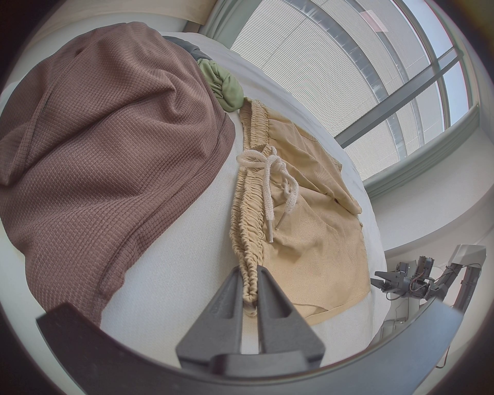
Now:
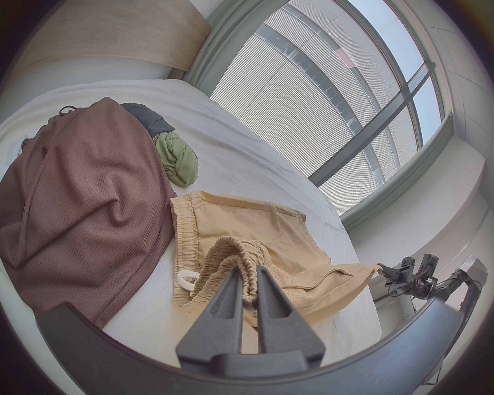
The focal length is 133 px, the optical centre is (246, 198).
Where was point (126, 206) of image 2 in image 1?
[184, 101]
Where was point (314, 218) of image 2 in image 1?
[344, 173]
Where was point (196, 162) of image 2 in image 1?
[241, 88]
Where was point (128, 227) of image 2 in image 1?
[185, 123]
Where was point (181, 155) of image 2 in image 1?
[227, 79]
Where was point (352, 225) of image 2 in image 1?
[371, 194]
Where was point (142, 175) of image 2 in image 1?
[194, 84]
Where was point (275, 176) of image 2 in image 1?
[307, 125]
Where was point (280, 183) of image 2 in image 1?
[312, 132]
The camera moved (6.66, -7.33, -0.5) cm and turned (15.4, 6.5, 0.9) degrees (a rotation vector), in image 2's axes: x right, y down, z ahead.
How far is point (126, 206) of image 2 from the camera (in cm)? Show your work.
Match in image 1: (184, 101)
Lens distortion: too large to triangulate
Depth ≈ 12.5 cm
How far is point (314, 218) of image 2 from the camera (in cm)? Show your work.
Match in image 1: (344, 173)
Lens distortion: too large to triangulate
Depth ≈ 63.4 cm
